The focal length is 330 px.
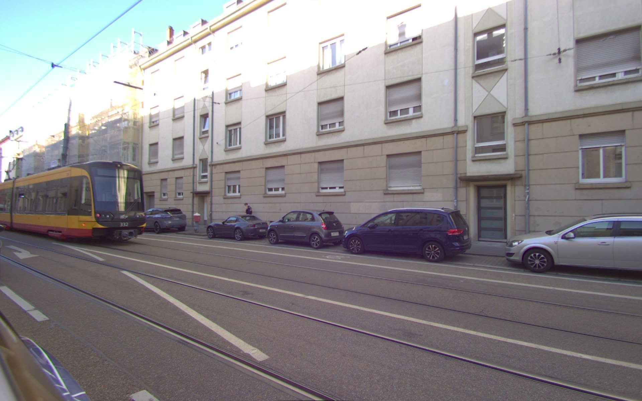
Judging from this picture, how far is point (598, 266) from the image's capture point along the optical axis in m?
7.99

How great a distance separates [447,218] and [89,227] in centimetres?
1302

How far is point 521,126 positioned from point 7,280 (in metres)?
15.6

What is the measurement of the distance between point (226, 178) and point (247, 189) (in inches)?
99.6

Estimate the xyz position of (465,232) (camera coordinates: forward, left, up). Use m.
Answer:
(10.23, -4.57, -0.99)

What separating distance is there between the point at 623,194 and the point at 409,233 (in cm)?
683

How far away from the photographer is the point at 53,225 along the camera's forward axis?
593 inches

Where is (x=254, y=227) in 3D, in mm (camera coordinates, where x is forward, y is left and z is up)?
(16368, 3009, -1347)

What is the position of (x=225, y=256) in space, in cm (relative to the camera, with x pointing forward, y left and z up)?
(1065, 290, -178)

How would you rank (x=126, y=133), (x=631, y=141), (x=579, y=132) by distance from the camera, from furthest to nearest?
(x=126, y=133)
(x=579, y=132)
(x=631, y=141)

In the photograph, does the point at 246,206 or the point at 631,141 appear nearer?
the point at 631,141

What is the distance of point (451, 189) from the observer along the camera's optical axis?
45.2 feet

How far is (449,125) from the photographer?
1391 centimetres

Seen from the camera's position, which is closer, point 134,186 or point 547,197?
point 547,197

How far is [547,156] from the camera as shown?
11.8m

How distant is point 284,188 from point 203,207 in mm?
9139

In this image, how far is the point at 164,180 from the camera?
1127 inches

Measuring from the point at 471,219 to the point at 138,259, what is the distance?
39.4 feet

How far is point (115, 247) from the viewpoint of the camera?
13232mm

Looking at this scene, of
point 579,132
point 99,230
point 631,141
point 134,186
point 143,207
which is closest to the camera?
point 631,141

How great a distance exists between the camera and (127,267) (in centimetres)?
862

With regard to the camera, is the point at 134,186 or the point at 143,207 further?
the point at 134,186

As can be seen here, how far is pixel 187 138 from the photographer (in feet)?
86.8
